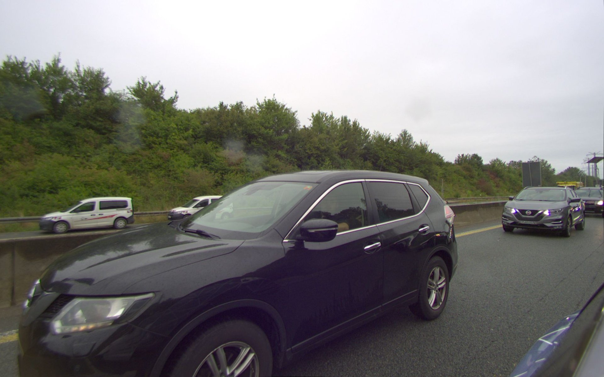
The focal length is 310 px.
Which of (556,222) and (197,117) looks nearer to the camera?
(556,222)

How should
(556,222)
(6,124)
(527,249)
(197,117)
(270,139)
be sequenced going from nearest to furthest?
(527,249)
(556,222)
(6,124)
(197,117)
(270,139)

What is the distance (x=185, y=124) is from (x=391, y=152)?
34.6 meters

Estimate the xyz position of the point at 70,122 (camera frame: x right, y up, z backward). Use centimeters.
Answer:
(-2054, 547, -2826)

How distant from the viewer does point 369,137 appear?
195ft

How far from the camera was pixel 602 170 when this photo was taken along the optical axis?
50324 millimetres

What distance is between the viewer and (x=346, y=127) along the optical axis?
51416 mm

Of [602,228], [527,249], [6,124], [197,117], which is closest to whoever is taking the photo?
[527,249]

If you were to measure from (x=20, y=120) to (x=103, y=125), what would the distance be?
20.4 feet

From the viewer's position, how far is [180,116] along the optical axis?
35.3 meters

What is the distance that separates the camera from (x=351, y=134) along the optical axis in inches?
2062

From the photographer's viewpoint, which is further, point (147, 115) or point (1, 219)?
point (147, 115)

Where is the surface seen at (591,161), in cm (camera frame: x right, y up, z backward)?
(4742, 374, -5047)

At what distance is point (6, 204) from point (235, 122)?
27240mm

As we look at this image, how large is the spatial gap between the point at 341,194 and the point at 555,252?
7.01 meters

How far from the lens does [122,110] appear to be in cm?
3230

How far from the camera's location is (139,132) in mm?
32473

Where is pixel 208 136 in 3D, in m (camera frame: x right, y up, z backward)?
(-10.13, 5.32, -35.30)

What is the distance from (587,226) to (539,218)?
373 cm

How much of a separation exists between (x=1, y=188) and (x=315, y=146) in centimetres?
3260

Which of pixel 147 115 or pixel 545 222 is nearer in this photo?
pixel 545 222

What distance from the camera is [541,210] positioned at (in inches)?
390

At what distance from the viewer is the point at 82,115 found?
29447 mm
